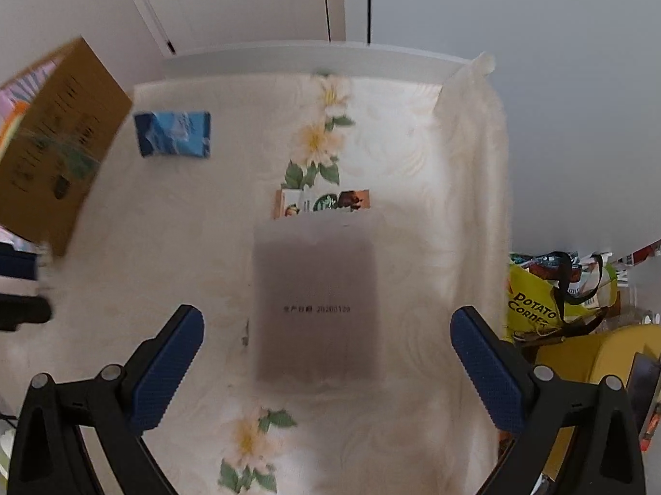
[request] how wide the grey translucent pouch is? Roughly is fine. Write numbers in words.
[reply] two inches
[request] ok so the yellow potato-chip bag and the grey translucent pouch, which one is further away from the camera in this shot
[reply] the yellow potato-chip bag
